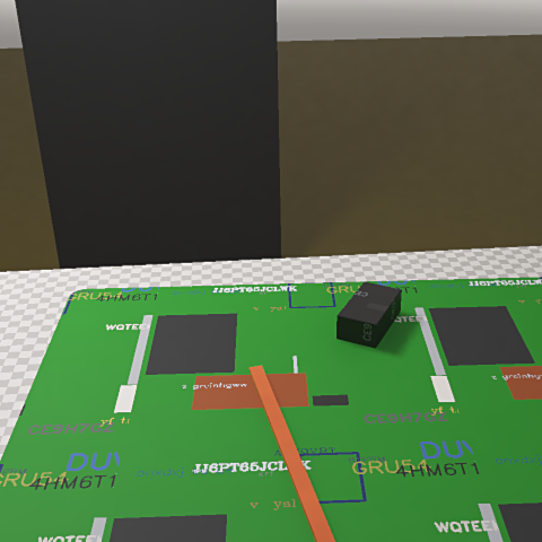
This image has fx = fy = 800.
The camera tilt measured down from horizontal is 28°.
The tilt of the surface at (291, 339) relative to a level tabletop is 0°.
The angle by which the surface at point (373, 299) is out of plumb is 90°.
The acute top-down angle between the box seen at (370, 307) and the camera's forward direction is 27°.
